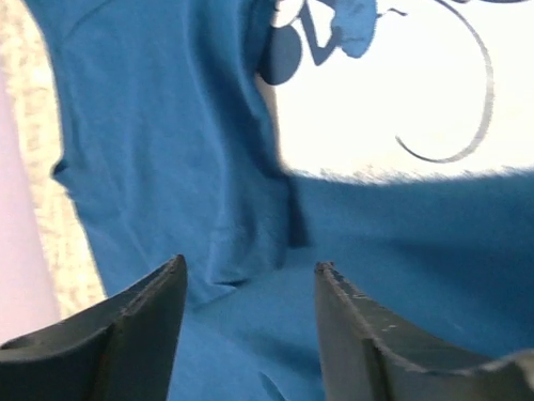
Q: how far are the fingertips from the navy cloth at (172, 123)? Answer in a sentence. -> The separation between the fingertips and the navy cloth at (172, 123) measures 125 mm.
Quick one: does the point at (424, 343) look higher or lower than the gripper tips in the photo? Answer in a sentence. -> In the photo, the point at (424, 343) appears lower than the gripper tips.
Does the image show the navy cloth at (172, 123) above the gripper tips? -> Yes.
